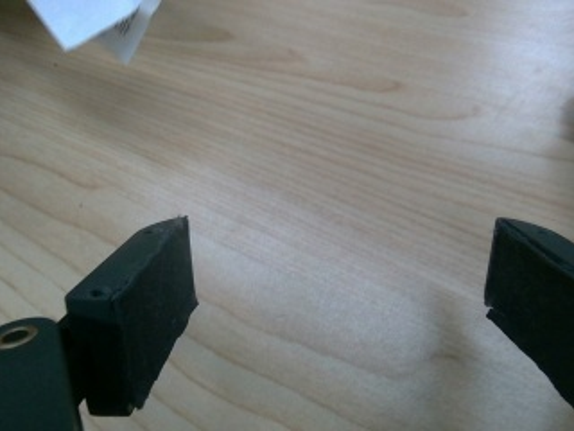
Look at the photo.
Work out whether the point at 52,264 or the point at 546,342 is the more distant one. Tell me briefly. Probably the point at 52,264.
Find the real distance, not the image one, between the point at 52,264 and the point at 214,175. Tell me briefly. approx 0.063 m
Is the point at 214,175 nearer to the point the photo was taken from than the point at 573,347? no
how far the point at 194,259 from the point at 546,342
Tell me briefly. 0.102 m
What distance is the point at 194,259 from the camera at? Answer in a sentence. Its depth is about 0.133 m.
